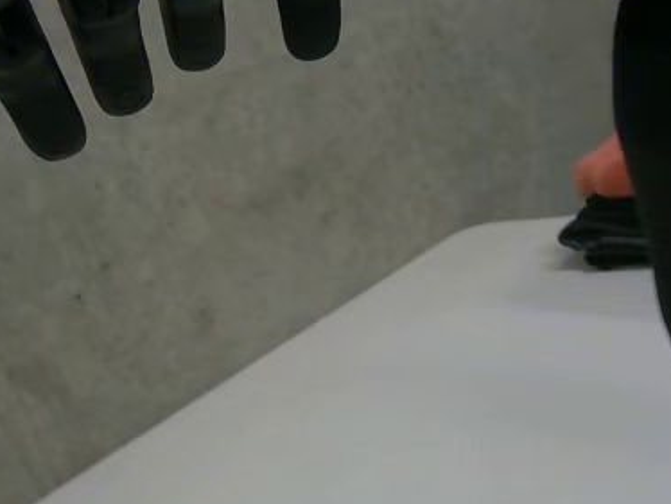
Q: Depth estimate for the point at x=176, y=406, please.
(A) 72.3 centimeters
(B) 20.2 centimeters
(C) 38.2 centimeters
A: (A) 72.3 centimeters
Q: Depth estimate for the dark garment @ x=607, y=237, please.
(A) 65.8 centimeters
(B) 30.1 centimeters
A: (A) 65.8 centimeters
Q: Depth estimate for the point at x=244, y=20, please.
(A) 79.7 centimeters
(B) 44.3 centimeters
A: (A) 79.7 centimeters
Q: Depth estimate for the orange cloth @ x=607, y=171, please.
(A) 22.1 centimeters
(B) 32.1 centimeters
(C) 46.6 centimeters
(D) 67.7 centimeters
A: (D) 67.7 centimeters
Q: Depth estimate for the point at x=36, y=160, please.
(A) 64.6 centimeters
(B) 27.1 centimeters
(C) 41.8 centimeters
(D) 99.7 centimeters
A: (A) 64.6 centimeters
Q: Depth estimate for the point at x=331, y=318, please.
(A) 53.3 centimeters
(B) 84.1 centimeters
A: (B) 84.1 centimeters
